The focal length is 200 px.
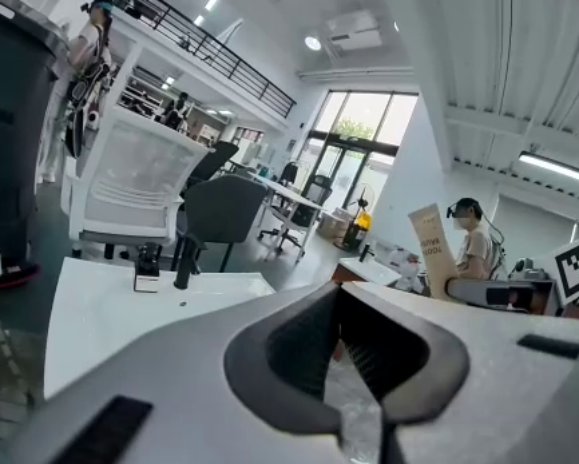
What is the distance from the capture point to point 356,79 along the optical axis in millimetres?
4433

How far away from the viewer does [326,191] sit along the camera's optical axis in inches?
105.39

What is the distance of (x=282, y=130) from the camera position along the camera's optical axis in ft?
19.987

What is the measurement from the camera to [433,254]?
222 millimetres

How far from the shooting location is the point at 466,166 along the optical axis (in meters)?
2.855

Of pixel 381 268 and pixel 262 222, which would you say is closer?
pixel 381 268

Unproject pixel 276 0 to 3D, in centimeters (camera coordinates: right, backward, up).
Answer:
(-75.9, -321.7, 588.9)

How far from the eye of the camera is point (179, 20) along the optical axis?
121.73 inches

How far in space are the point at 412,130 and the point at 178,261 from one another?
4.832 meters

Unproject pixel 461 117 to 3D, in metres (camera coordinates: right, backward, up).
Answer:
(1.984, -1.538, 1.269)

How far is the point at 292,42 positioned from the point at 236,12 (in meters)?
1.930

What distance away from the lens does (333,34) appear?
11.392 ft

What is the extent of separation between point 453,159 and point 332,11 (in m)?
4.697

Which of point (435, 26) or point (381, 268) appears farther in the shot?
point (381, 268)

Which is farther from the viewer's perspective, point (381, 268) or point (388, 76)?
point (388, 76)

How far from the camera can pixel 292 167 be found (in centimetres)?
520.4

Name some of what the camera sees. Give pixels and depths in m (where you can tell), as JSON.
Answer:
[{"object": "counter", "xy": [119, 314]}, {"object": "packet", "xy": [429, 242], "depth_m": 0.224}]

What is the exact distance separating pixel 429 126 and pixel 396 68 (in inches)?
67.41
